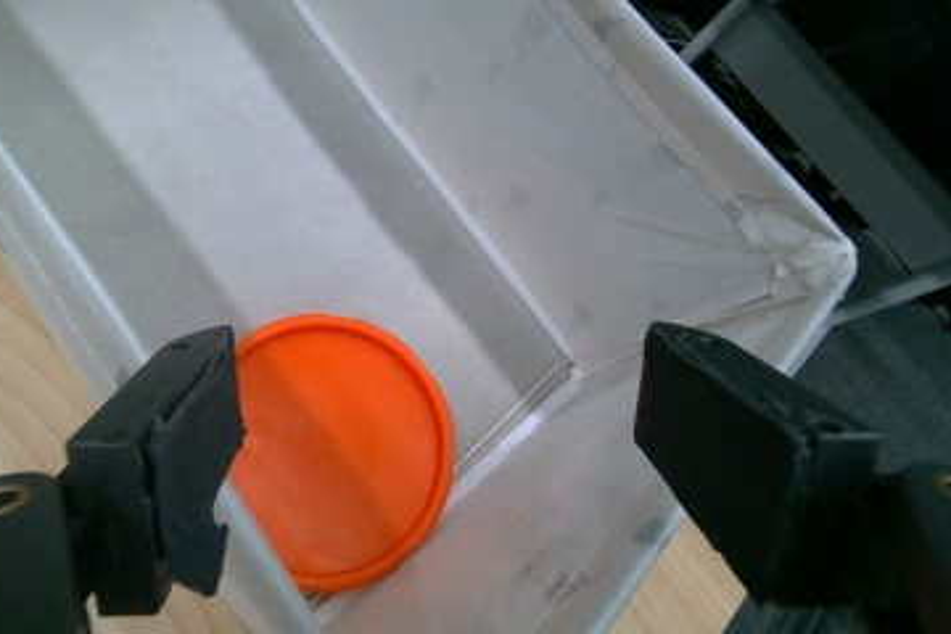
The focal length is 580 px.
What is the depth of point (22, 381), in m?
0.297
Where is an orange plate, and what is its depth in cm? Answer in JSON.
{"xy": [342, 471], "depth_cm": 32.4}
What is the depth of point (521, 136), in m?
0.361
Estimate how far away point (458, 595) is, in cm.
23.0
